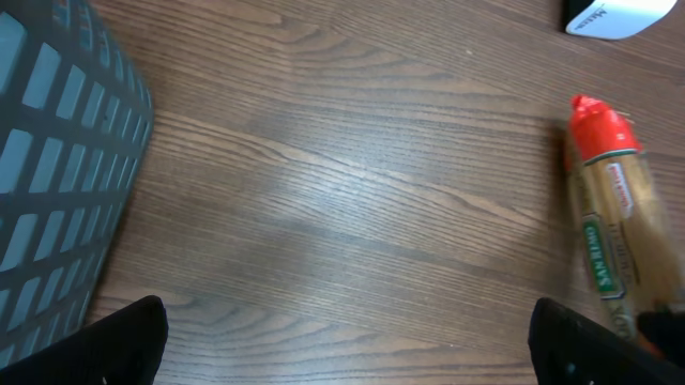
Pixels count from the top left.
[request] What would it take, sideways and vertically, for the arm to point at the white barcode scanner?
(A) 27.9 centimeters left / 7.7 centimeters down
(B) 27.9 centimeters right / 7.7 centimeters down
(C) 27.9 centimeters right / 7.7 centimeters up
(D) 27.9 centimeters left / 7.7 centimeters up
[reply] (C) 27.9 centimeters right / 7.7 centimeters up
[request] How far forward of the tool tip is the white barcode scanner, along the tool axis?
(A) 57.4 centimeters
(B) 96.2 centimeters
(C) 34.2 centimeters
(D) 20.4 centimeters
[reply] (C) 34.2 centimeters
